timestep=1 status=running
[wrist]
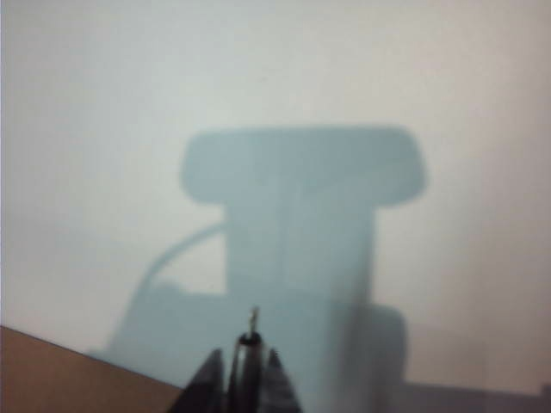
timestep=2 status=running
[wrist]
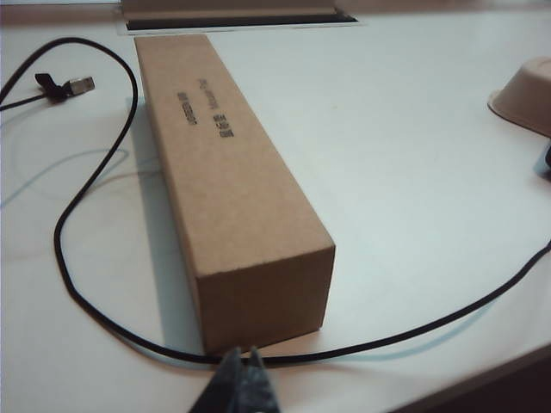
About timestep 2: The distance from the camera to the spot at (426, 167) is 14 inches.
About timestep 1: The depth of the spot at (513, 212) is 5 inches.
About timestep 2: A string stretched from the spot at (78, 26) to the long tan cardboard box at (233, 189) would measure 20 inches.
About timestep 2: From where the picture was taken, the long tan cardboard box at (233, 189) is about 8 inches away.
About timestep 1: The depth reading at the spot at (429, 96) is 5 inches.
